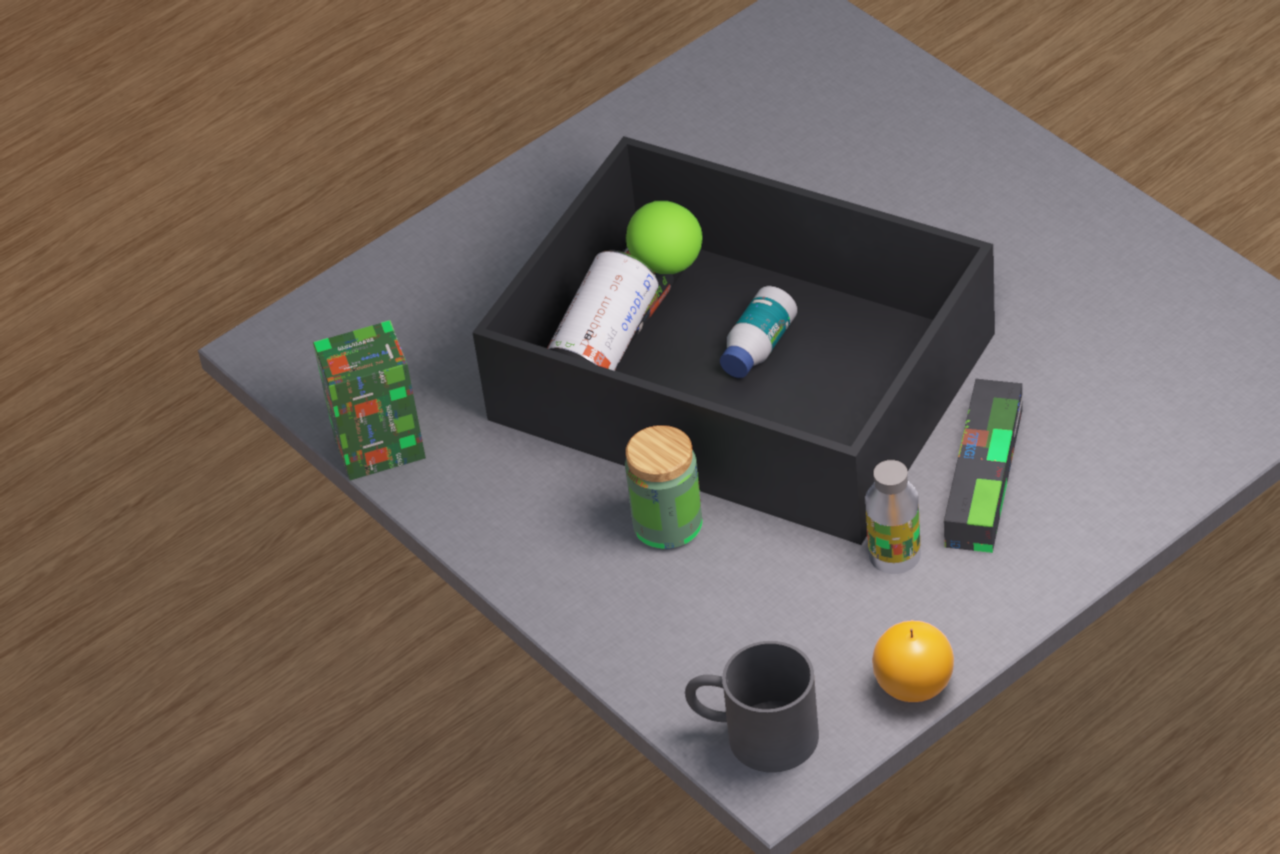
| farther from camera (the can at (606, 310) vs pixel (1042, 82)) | Pixel (1042, 82). |
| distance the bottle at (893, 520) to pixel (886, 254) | 1.1 ft. |
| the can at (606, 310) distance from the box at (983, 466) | 1.3 ft. |
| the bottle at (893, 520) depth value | 10.0 ft. |
